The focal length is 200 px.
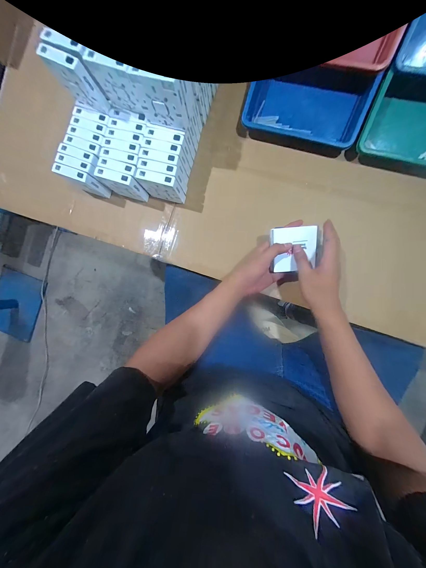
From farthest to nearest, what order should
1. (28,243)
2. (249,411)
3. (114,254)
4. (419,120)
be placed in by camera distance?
1. (28,243)
2. (114,254)
3. (419,120)
4. (249,411)

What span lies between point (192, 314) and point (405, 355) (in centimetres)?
47.5

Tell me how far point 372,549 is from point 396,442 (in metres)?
0.190

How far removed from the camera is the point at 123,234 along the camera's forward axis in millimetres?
509

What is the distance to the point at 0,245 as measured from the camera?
1.252m

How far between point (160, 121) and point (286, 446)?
559 millimetres

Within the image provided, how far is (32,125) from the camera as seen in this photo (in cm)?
55.2

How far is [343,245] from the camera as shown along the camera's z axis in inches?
18.48

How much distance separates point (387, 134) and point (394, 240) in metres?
0.217

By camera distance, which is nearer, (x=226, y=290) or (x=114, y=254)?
(x=226, y=290)

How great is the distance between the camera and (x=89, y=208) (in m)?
0.514

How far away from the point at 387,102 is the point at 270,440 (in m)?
0.620

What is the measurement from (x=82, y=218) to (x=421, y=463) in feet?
2.644

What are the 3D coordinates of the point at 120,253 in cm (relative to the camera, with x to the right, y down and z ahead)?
(-58.4, -19.2, 124.9)

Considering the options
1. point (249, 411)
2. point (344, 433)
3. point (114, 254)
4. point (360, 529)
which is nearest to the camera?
point (360, 529)

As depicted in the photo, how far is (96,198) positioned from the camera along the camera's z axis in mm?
502

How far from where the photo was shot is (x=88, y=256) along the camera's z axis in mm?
1305

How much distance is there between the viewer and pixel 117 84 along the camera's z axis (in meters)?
0.355

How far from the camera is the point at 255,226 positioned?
1.666 ft

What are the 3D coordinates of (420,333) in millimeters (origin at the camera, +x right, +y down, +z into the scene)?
(445, 107, 423)

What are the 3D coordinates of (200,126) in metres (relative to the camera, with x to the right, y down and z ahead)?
(-0.028, -0.365, 0.456)

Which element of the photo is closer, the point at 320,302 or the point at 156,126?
the point at 320,302

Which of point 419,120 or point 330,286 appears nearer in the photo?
point 330,286
